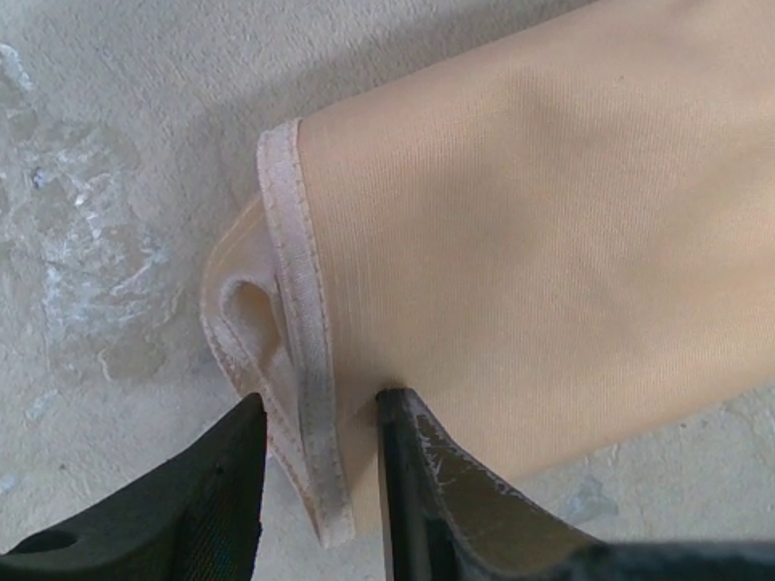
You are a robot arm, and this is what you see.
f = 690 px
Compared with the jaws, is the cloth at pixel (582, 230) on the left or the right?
right

